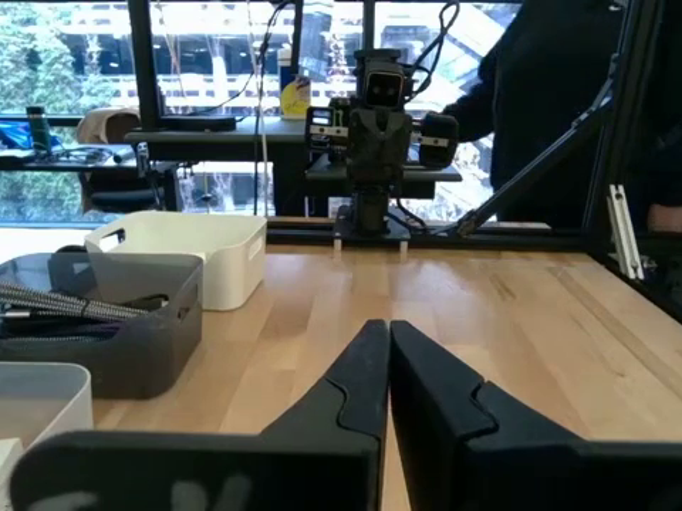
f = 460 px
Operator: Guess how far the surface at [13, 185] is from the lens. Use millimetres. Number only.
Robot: 3438
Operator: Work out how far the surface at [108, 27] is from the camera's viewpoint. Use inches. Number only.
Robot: 111.7
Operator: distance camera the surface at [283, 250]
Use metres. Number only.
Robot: 0.734
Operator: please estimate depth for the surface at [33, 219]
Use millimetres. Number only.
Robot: 3520
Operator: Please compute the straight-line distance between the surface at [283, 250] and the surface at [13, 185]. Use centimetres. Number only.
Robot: 365.4
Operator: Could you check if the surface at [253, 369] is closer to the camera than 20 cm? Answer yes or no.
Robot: no
